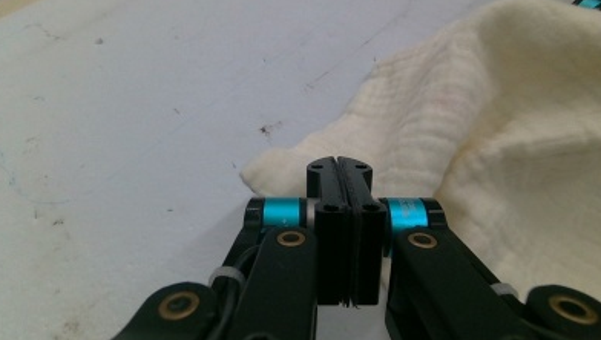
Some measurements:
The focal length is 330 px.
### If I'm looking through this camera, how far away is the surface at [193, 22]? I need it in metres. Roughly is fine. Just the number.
0.25

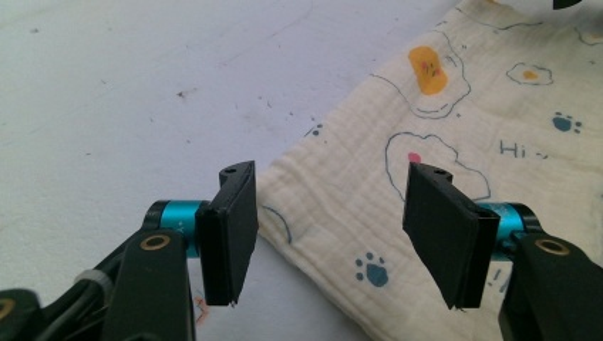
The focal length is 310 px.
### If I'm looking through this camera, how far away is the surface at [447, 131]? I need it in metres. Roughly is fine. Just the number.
0.19

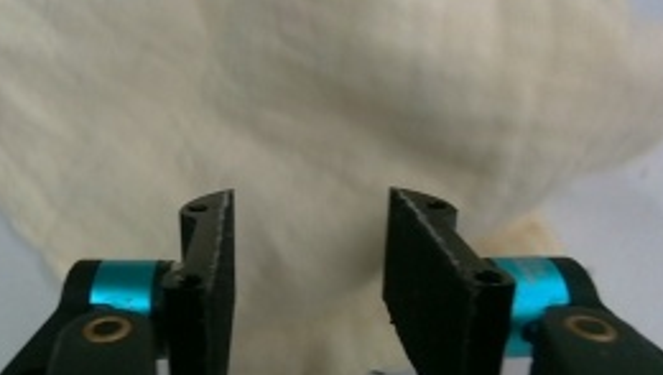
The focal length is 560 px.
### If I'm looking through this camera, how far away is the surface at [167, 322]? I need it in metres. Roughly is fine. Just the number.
0.07

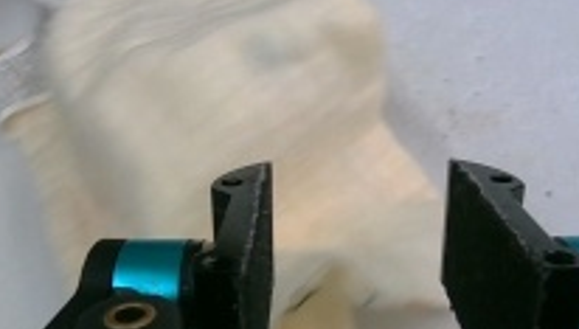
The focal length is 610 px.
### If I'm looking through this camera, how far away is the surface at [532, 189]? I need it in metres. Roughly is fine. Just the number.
0.18

